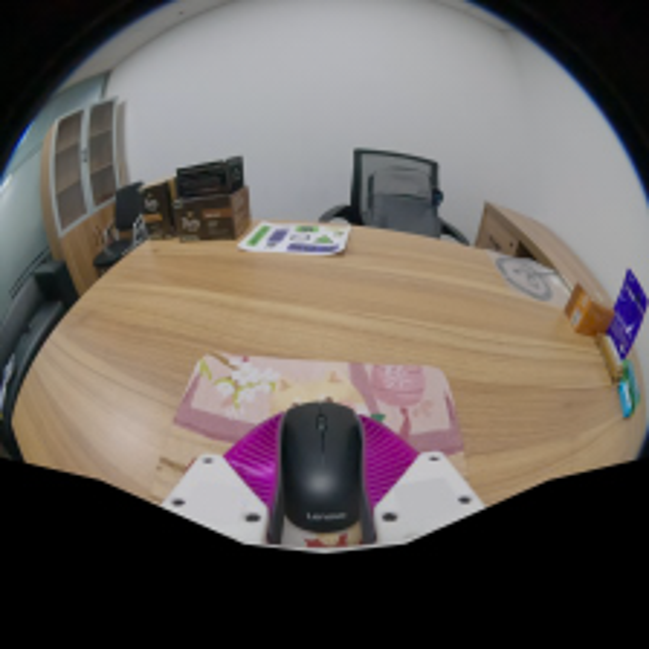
### Farther one, the surface at (x=323, y=207) or the surface at (x=531, y=357)?
(A) the surface at (x=531, y=357)
(B) the surface at (x=323, y=207)
B

### Farther one, the surface at (x=201, y=160) or the surface at (x=343, y=363)?
(A) the surface at (x=343, y=363)
(B) the surface at (x=201, y=160)
B

### Farther one, the surface at (x=294, y=183) or the surface at (x=311, y=360)?
(A) the surface at (x=311, y=360)
(B) the surface at (x=294, y=183)
B

### What distance separates the surface at (x=273, y=143) from the camera?
(A) 198 centimetres
(B) 130 centimetres
B

